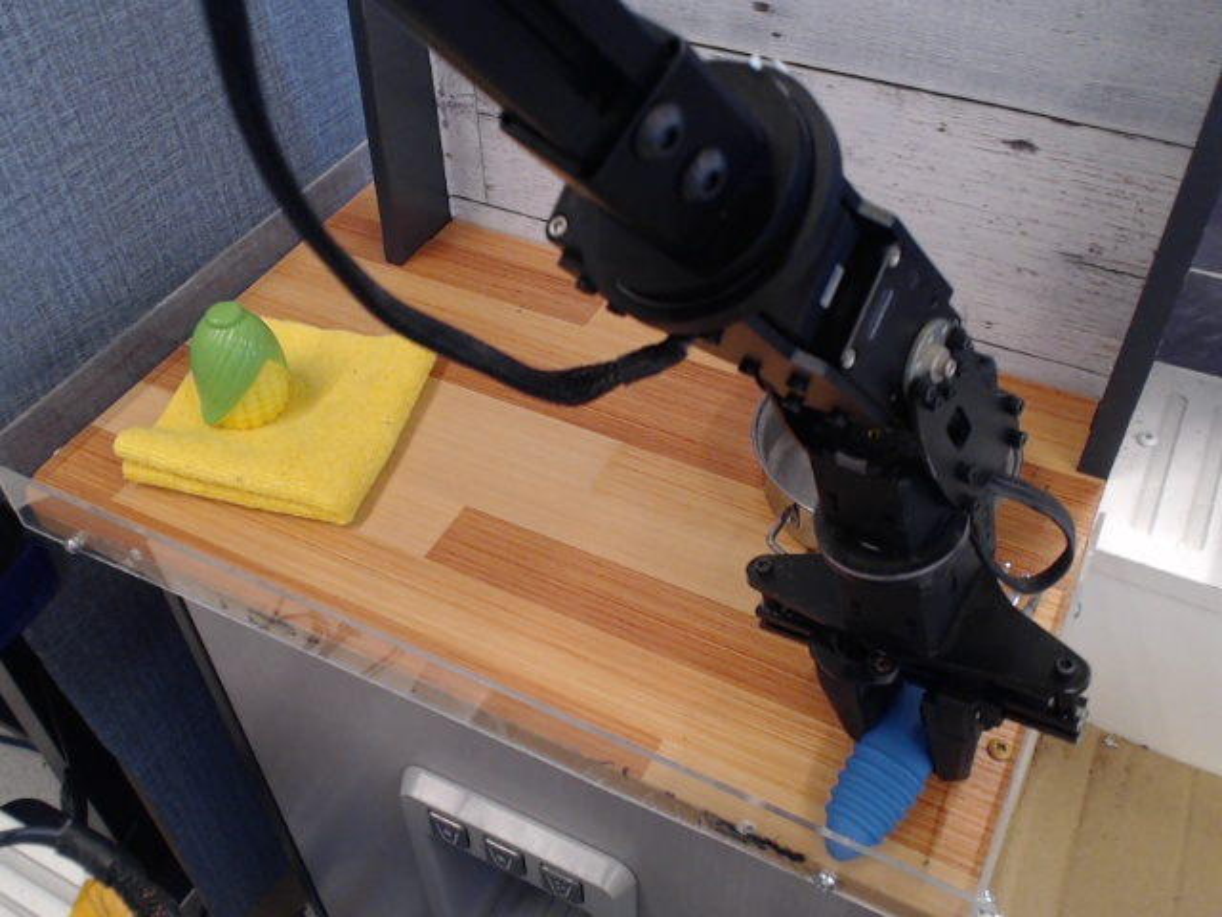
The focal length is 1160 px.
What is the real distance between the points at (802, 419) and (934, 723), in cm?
11.1
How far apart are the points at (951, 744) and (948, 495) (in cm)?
10.8
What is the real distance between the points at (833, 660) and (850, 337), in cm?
15.2
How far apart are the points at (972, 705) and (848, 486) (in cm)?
8.7
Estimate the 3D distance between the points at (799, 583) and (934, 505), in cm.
7.5
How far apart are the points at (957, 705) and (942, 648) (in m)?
0.018
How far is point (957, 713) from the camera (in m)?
0.331
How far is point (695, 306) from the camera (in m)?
0.196
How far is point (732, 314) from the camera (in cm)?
19.6
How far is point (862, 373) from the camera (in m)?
0.233
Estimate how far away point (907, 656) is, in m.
0.328
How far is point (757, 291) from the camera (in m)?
0.192
